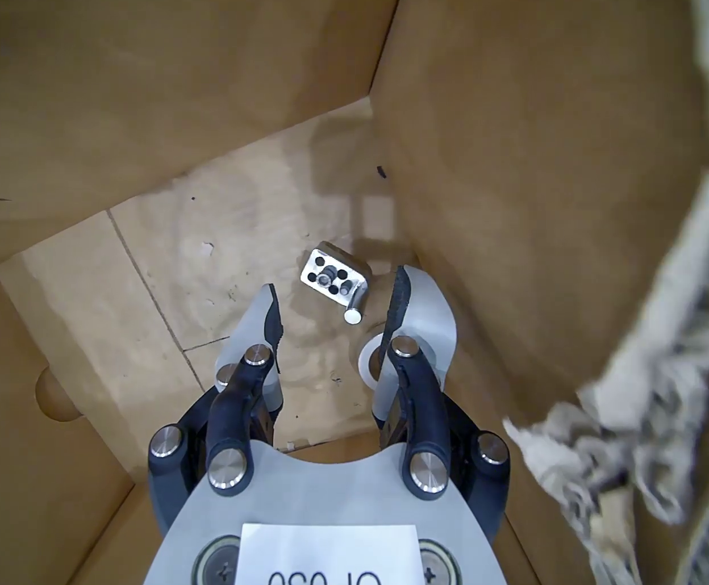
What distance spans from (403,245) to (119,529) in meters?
0.306

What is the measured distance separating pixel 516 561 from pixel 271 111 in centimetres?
24.6

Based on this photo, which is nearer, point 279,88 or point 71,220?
point 279,88

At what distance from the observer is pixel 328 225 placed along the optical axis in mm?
171

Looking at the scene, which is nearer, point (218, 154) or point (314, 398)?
point (218, 154)

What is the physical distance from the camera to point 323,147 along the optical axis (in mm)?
157

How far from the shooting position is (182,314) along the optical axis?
18.5 centimetres

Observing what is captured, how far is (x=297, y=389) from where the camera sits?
0.206 meters

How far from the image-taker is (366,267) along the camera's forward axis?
0.179 m

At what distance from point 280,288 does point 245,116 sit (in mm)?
101

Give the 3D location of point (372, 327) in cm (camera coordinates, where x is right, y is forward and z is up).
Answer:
(1.0, 19.1, -2.5)

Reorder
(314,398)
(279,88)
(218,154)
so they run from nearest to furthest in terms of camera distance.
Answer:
1. (279,88)
2. (218,154)
3. (314,398)

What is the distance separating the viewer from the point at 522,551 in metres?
0.126

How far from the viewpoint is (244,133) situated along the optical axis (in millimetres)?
138

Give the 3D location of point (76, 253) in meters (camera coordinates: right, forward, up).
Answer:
(-0.190, 0.167, 0.026)

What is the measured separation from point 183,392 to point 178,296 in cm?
7.9

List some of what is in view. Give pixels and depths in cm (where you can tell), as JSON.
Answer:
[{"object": "white ring", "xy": [365, 362]}, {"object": "short pin", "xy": [333, 275], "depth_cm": 15.4}, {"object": "box", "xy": [474, 163]}]

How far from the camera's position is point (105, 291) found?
0.177m
